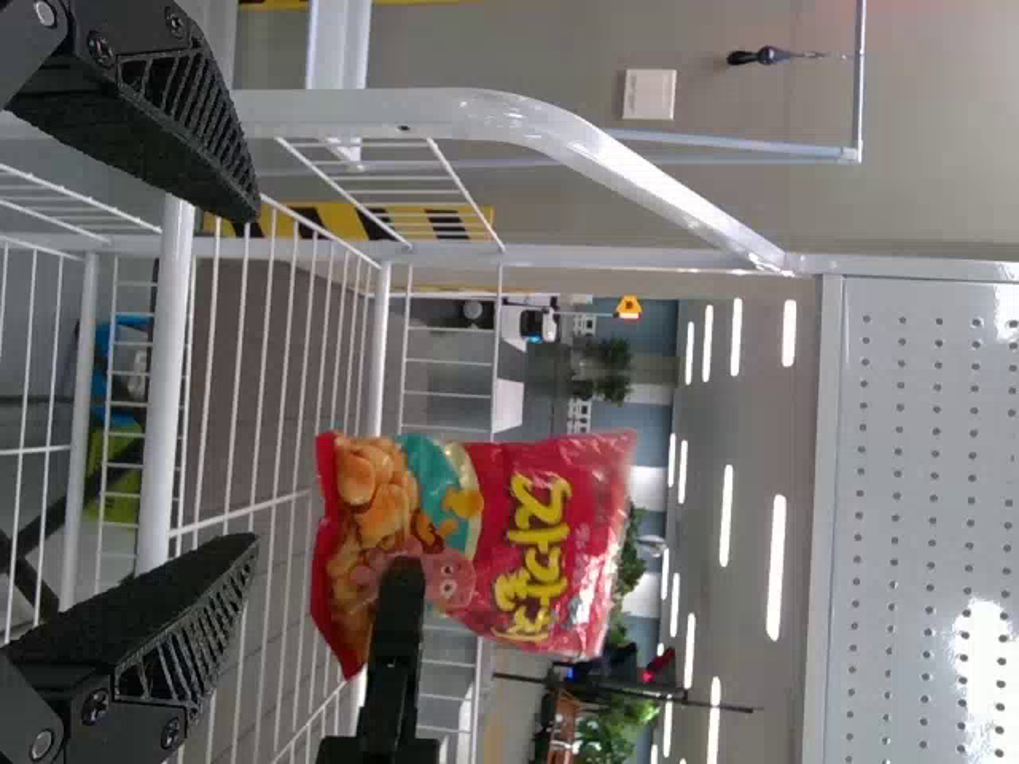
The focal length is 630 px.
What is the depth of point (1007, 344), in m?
0.447
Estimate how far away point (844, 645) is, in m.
0.452
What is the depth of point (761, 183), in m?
1.441
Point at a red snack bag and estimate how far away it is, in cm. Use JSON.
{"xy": [515, 526], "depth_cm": 40.9}
